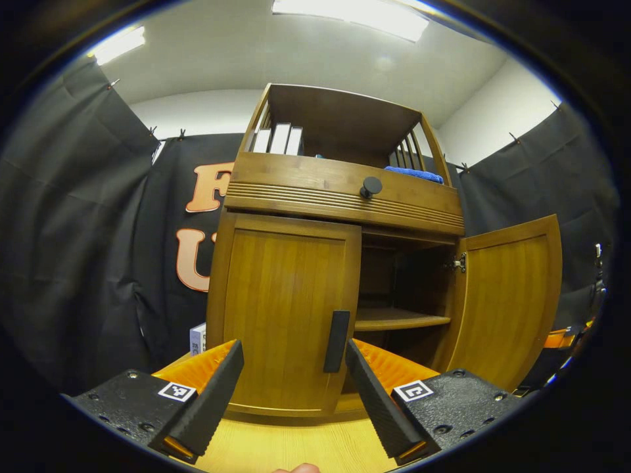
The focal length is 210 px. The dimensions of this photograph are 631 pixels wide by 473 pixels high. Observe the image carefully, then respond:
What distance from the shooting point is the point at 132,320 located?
60.3 centimetres

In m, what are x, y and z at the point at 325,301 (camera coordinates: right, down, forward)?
(0.020, 0.132, 0.358)

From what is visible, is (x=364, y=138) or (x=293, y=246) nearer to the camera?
(x=293, y=246)

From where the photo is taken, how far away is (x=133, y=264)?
68.8 centimetres

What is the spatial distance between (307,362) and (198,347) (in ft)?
1.22

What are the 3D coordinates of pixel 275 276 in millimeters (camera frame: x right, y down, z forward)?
(-69, 78, 353)

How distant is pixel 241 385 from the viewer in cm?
29.5

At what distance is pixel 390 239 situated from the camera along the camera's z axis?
45.8 cm

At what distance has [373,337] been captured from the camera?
0.72 metres

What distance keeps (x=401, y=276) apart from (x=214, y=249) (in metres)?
0.61

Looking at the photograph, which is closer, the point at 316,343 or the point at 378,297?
the point at 316,343

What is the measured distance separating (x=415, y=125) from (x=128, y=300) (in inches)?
58.59

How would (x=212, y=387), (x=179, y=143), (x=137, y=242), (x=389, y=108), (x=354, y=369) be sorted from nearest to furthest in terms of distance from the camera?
(x=212, y=387) < (x=354, y=369) < (x=389, y=108) < (x=137, y=242) < (x=179, y=143)

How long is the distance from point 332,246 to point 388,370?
0.29 m

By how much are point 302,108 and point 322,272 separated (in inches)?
27.36

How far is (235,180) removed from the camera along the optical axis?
380mm

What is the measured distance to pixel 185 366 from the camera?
0.08 m

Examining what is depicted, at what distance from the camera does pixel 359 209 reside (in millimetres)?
398

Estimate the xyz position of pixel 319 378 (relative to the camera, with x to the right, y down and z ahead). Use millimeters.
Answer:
(16, 312, 321)

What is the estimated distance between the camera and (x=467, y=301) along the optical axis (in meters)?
0.35

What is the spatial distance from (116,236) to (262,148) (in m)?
0.78

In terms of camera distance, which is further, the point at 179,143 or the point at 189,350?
the point at 179,143

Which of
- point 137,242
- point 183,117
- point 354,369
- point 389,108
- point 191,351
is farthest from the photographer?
point 183,117
